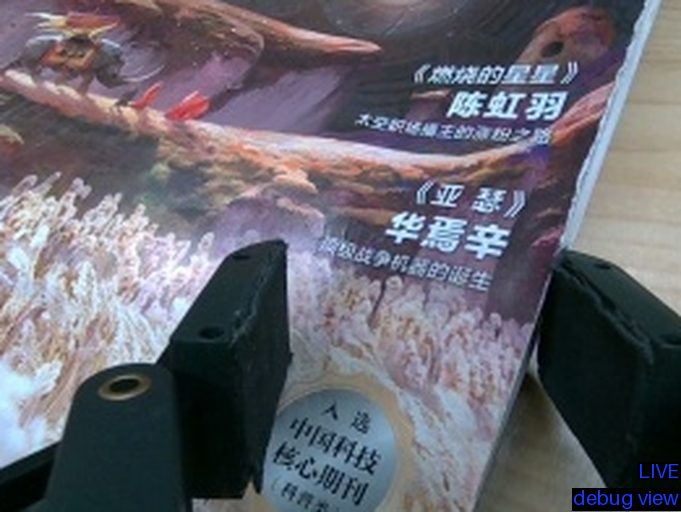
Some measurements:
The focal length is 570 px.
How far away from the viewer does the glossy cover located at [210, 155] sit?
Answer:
12.7 centimeters
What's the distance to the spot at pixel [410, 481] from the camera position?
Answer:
8.0 centimeters
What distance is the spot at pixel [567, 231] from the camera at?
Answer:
9.3 centimeters
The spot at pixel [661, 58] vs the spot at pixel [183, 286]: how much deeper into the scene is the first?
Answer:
4.7 centimeters
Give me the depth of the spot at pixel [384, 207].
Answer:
10.4 centimeters
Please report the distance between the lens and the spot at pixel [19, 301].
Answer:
10.9 centimeters
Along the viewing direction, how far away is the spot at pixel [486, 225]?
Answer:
9.6 centimeters
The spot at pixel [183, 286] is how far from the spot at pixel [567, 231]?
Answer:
6.8 centimeters
